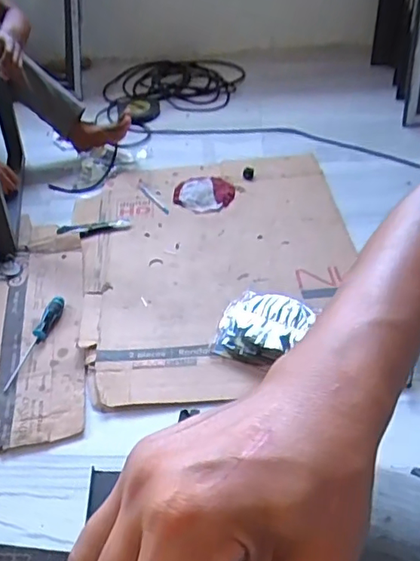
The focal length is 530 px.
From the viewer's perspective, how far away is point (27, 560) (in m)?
0.761

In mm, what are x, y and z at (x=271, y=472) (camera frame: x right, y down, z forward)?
(20, 62, 169)

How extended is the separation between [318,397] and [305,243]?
111.5cm

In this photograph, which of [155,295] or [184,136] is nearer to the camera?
[155,295]

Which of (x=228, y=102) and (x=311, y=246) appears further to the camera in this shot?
(x=228, y=102)

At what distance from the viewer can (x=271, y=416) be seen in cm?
19.2

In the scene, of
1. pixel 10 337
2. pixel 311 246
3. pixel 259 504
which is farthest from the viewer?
pixel 311 246

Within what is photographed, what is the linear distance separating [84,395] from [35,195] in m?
0.764

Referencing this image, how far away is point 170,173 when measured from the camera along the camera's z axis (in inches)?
61.44

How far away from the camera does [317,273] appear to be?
1223mm

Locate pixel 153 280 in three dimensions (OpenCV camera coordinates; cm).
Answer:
(-13.1, 0.2, 122.6)

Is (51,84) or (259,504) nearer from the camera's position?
(259,504)

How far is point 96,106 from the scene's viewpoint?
1.901 m

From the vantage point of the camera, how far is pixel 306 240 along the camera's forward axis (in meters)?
1.295

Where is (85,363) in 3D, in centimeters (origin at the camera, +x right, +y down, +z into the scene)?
(-25.0, 16.7, 104.2)

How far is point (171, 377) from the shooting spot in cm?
101.9

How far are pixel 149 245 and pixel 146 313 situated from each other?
0.733ft

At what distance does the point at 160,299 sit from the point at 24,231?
0.435 metres

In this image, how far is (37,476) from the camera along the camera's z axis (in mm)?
875

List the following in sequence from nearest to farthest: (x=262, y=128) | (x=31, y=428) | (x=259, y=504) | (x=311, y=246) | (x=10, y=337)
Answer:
1. (x=259, y=504)
2. (x=31, y=428)
3. (x=10, y=337)
4. (x=311, y=246)
5. (x=262, y=128)

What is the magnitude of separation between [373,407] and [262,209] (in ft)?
3.921

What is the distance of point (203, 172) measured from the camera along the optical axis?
1.524 m

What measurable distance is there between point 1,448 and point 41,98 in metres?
1.029
